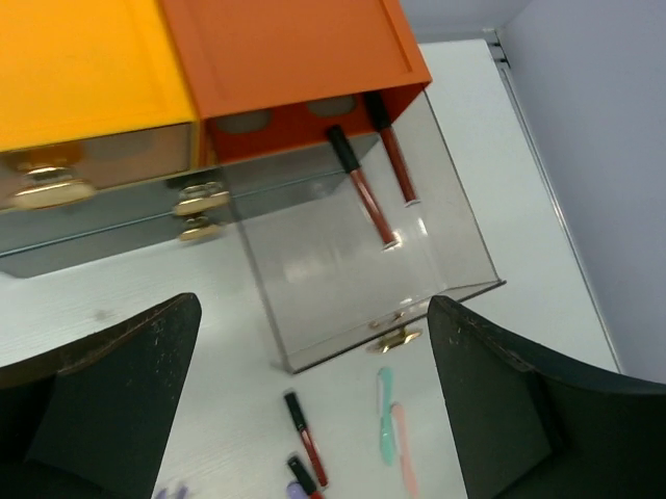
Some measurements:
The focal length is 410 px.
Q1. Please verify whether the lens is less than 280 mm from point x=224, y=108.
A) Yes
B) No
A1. A) Yes

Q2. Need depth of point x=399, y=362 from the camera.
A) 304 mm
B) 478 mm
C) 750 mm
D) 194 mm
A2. B) 478 mm

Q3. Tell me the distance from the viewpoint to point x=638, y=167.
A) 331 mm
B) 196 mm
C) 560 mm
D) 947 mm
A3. C) 560 mm

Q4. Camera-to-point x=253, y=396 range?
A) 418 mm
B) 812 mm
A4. A) 418 mm

